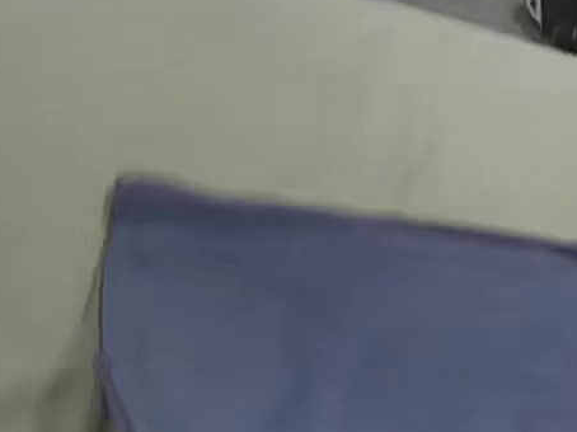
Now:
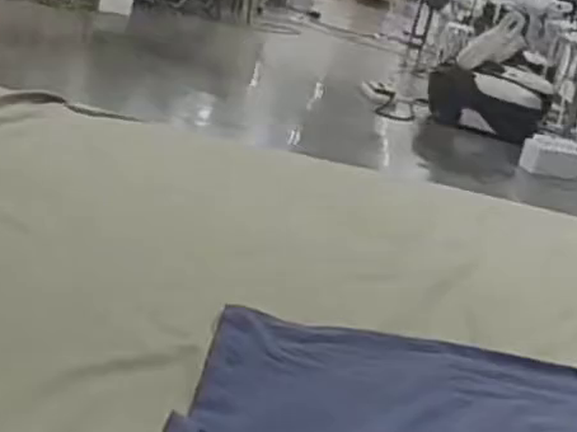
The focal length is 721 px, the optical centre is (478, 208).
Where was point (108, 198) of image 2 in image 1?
out of view
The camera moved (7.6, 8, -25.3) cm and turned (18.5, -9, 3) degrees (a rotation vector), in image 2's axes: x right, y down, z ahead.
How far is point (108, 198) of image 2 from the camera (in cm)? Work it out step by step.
Same point in image 1: out of view, so can't triangulate
Estimated depth ≈ 80.3 cm
